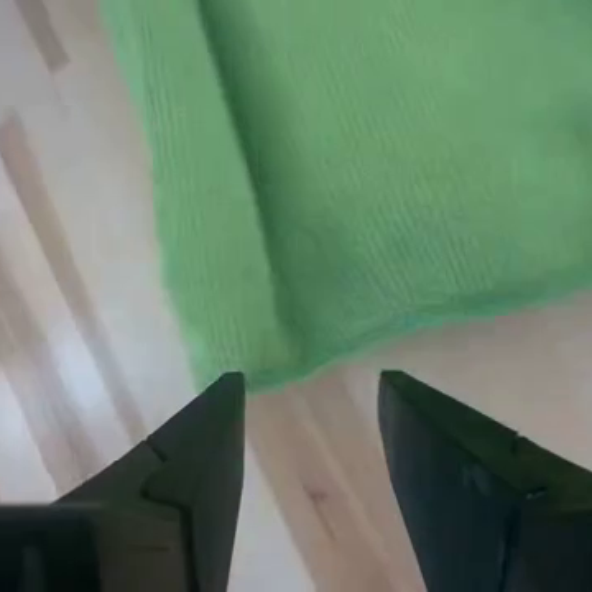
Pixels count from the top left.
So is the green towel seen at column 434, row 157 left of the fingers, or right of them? right
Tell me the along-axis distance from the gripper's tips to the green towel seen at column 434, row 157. 34 millimeters
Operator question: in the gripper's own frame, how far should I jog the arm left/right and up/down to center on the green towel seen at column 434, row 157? 30 millimeters right, 43 millimeters up
